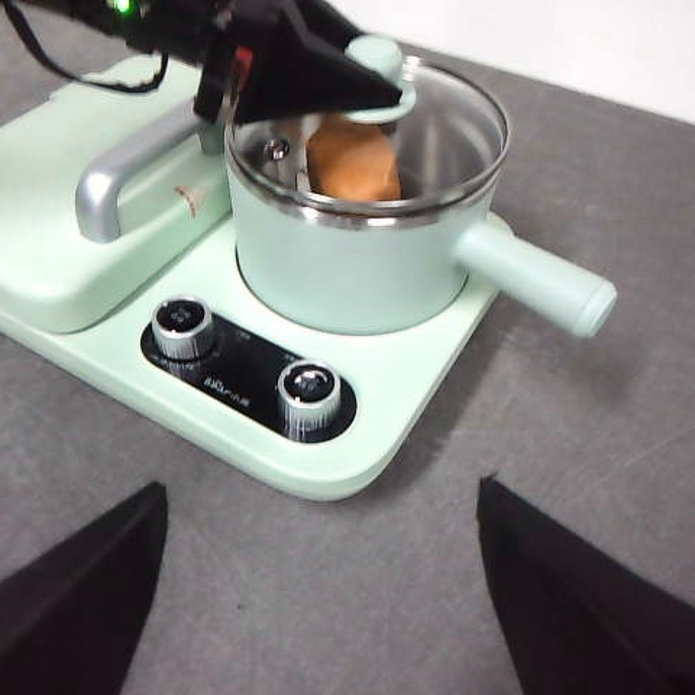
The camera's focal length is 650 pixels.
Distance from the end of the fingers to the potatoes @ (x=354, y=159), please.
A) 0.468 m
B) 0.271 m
B)
